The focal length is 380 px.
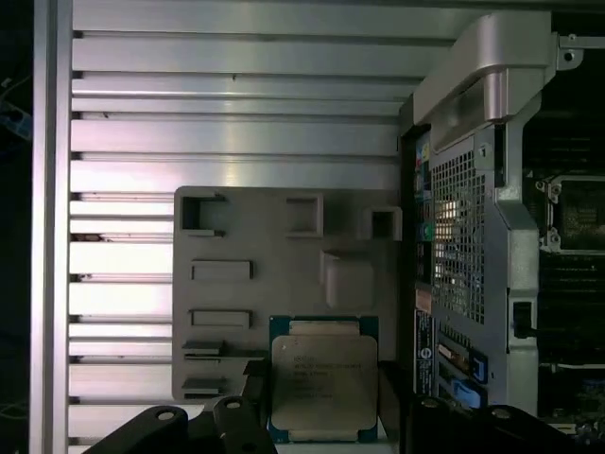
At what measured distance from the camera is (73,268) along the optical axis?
0.361 metres

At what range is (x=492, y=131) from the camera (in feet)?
0.710

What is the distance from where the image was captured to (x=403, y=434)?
113 mm

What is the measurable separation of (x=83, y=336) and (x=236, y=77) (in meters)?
0.295

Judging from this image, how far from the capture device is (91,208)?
0.362m

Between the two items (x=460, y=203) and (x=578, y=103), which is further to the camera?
(x=578, y=103)

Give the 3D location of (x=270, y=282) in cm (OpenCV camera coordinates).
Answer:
(-3.0, 4.9, 35.9)

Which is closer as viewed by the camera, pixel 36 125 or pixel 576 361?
pixel 576 361

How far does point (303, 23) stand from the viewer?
36.7 centimetres

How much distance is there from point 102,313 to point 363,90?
0.337m

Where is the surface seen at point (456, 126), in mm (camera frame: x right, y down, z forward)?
(111, -76, 268)

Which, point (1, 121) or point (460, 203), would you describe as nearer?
point (460, 203)

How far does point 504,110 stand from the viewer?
206 millimetres

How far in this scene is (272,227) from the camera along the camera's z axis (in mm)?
359

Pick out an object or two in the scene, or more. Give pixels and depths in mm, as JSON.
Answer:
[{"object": "cpu", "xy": [323, 383], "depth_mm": 144}]

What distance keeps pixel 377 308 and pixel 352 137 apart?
169 millimetres

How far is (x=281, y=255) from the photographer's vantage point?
1.179 ft

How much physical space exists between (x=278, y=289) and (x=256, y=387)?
0.233 m
